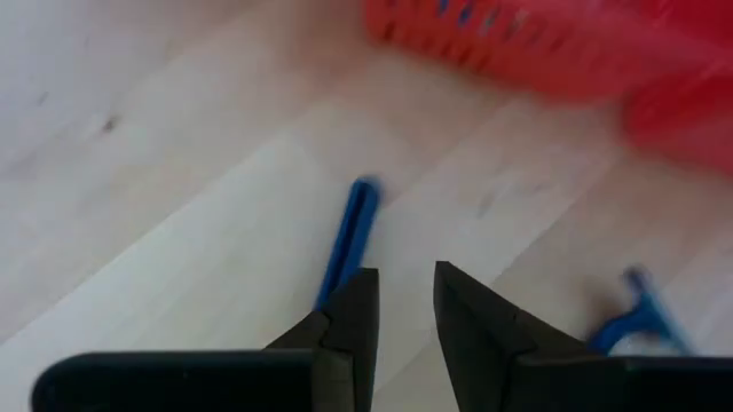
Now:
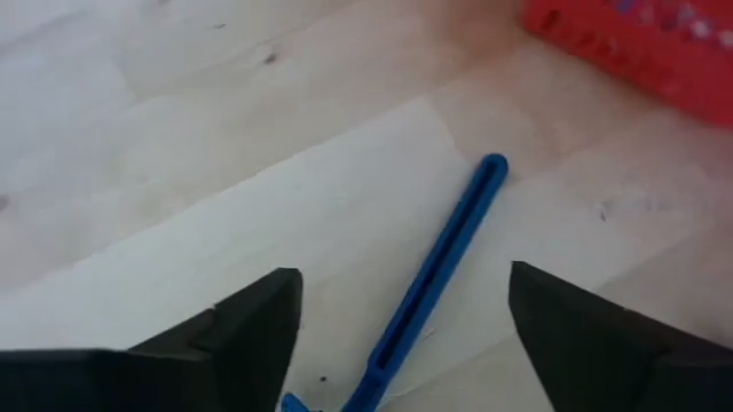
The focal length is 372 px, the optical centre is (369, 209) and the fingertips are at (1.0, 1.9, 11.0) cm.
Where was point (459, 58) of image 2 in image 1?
[315, 82]
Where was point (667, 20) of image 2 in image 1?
[490, 11]
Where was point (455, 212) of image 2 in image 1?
[337, 240]
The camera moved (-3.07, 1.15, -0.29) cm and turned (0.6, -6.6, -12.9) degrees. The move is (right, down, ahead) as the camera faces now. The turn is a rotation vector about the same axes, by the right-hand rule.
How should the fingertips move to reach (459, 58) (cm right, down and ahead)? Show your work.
In image 1: (315, 82)
Lens distortion: small
Without the rotation = (315, 82) rotated by (-0.6, 6.6, 12.9) degrees = (387, 83)
Parallax in x = 387 − 459 = -72 px
Pixels from centre = 387 − 369 = 18 px
Depth = (focal length × move right − pixels from centre × move ahead) ÷ parallax = (372 × (-3.07) − 18 × (-0.29)) ÷ (-72) = (-1142.04 − (-5.22)) ÷ (-72) = -1136.82 ÷ (-72) = 15.8 cm
Right of the camera = (x − centre x) × depth ÷ focal length = (459 − 369) × 15.8 ÷ 372 = 3.8 cm
Down from the camera = (y − centre y) × depth ÷ focal length = (58 − 209) × 15.8 ÷ 372 = -6.4 cm
Offset = (right, down, depth) − fingertips = (3.8, -6.4, 15.8) − (1.0, 1.9, 11.0) = (2.8, -8.3, 4.8) cm
Would the fingertips close on that exact spot? no
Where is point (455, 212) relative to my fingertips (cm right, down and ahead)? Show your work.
In image 1: (337, 240)
Lens distortion: small
Without the rotation = (337, 240) rotated by (-0.6, 6.6, 12.9) degrees = (373, 241)
Parallax in x = 373 − 455 = -82 px
Pixels from centre = 373 − 369 = 4 px
Depth = (focal length × move right − pixels from centre × move ahead) ÷ parallax = (372 × (-3.07) − 4 × (-0.29)) ÷ (-82) = (-1142.04 − (-1.16)) ÷ (-82) = -1140.88 ÷ (-82) = 13.9 cm
Right of the camera = (x − centre x) × depth ÷ focal length = (455 − 369) × 13.9 ÷ 372 = 3.2 cm
Down from the camera = (y − centre y) × depth ÷ focal length = (212 − 209) × 13.9 ÷ 372 = 0.1 cm
Offset = (right, down, depth) − fingertips = (3.2, 0.1, 13.9) − (1.0, 1.9, 11.0) = (2.2, -1.8, 2.9) cm
Would the fingertips close on that exact spot? no
